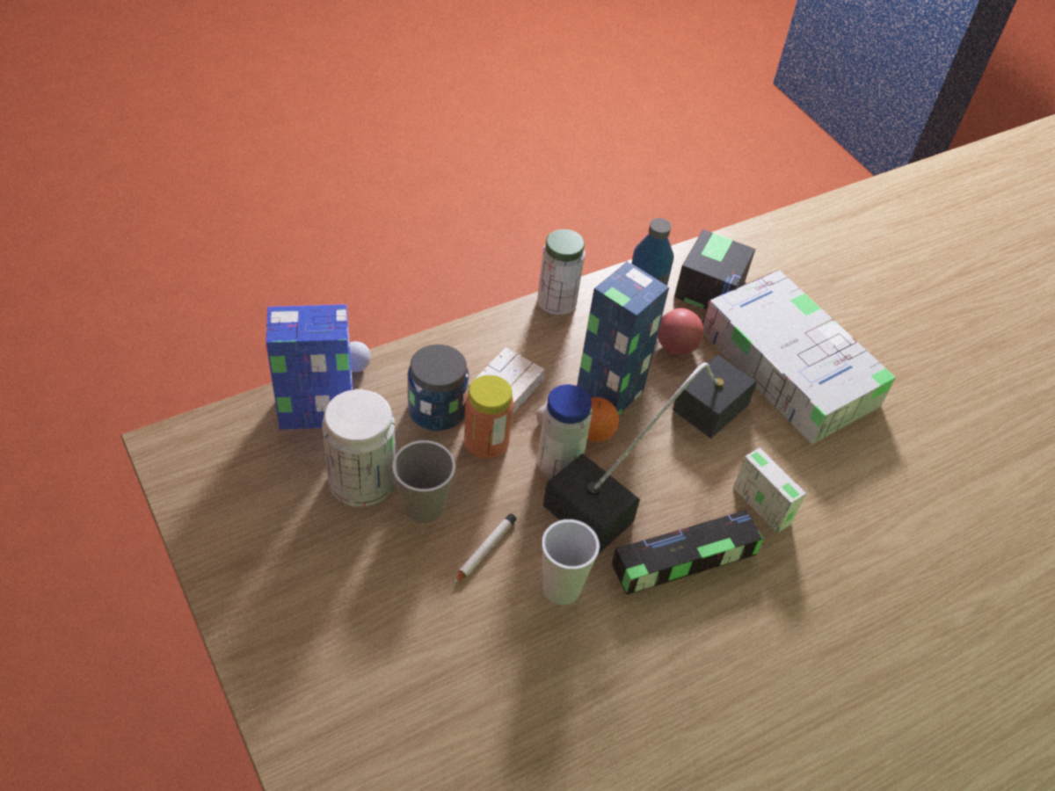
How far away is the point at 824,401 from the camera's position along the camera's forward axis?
1.487 meters

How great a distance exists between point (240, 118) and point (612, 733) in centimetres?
218.6

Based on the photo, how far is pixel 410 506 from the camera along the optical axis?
4.458 feet

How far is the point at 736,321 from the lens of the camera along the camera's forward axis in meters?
1.570

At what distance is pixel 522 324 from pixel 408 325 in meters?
0.900

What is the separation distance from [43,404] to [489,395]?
1.290 m

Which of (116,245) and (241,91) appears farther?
(241,91)

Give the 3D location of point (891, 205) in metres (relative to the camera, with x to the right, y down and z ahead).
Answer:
(0.618, -0.324, 1.864)

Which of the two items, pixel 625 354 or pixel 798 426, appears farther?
pixel 798 426

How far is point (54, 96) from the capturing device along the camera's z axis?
2904 millimetres

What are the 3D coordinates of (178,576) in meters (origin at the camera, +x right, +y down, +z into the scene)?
(-0.418, 0.217, 1.315)

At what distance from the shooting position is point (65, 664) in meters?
1.910

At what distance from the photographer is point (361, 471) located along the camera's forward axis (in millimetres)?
1331

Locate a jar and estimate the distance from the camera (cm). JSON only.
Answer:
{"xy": [488, 416], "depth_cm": 138.8}

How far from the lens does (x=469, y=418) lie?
4.617 ft

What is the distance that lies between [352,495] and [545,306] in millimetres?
438

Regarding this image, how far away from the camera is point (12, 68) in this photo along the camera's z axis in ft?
9.733

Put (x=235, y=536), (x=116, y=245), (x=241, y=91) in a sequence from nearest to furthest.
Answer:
(x=235, y=536), (x=116, y=245), (x=241, y=91)
